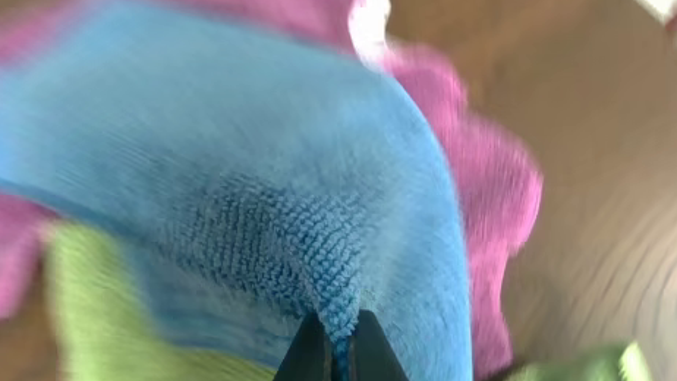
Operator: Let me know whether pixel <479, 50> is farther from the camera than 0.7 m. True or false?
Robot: false
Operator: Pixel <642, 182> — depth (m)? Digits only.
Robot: 0.306
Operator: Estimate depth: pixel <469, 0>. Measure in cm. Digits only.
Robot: 33.4
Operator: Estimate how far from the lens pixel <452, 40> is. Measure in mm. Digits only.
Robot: 318
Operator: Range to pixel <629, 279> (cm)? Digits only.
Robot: 27.8
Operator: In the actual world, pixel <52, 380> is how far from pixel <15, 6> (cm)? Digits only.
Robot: 20.5
